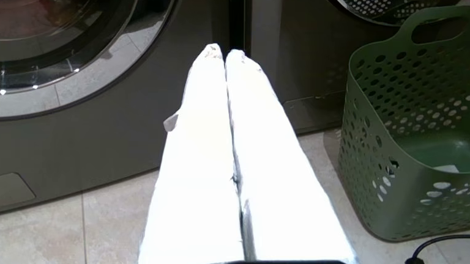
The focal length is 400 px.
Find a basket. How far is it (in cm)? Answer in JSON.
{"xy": [456, 128], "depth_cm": 87.8}
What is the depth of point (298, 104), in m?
0.845
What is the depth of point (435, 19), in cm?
67.8
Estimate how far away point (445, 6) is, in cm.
66.7
